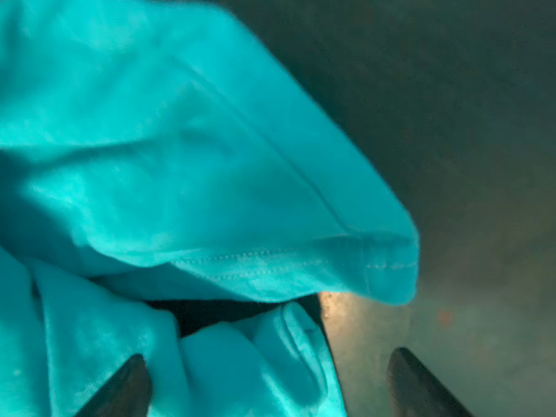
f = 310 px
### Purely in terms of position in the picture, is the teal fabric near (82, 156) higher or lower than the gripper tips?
In the picture, the teal fabric near (82, 156) appears higher than the gripper tips.

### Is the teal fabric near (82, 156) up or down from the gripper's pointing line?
The gripper should go up.

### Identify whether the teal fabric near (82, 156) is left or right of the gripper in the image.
Easy: left.

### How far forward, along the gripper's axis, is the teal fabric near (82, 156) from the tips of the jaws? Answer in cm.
3.5 centimeters from the fingertips.

